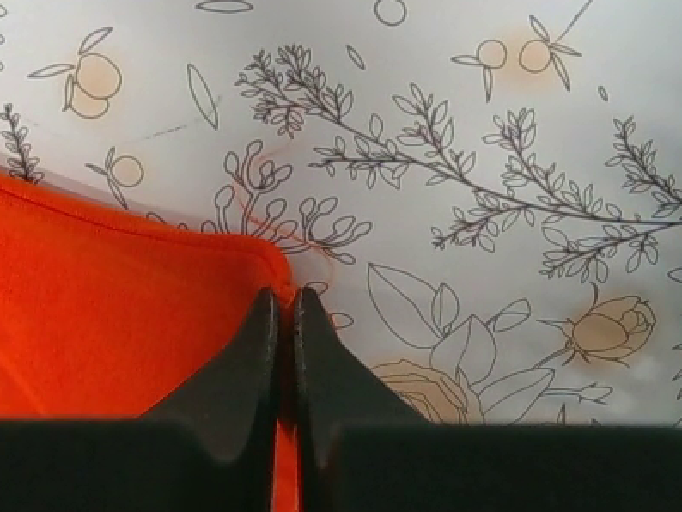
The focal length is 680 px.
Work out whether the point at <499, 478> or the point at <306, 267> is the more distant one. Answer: The point at <306, 267>
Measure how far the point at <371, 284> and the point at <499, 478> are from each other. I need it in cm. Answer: Around 12 cm
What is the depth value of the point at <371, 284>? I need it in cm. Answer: Around 15 cm
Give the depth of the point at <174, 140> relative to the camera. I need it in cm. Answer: Around 14 cm
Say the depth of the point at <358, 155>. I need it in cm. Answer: Around 14 cm
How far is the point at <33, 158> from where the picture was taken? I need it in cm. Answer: Around 14 cm
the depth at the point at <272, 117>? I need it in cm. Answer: Around 14 cm
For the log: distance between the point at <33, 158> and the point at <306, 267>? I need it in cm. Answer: Around 6 cm
